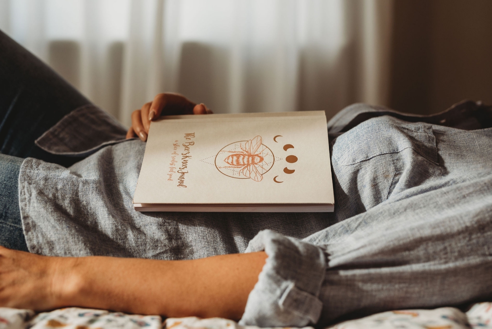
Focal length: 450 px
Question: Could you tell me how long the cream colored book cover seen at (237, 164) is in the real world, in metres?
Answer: 0.210 meters

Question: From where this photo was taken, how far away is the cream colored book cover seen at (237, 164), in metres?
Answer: 0.511 meters

